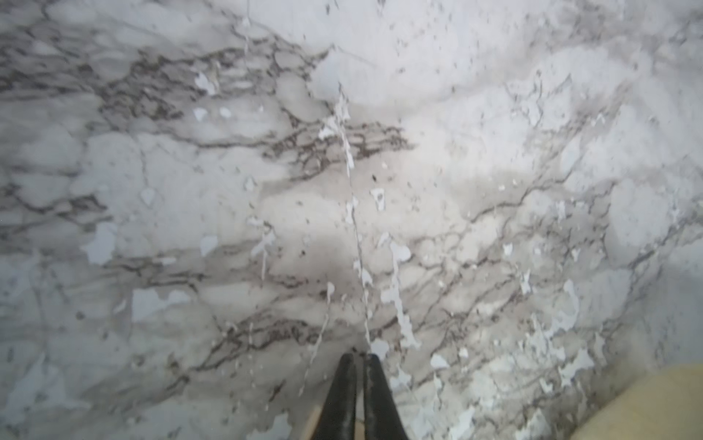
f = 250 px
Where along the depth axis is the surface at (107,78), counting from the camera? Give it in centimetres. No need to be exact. 8 cm
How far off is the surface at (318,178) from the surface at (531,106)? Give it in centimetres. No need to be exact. 12 cm
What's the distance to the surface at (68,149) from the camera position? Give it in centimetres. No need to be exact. 7 cm
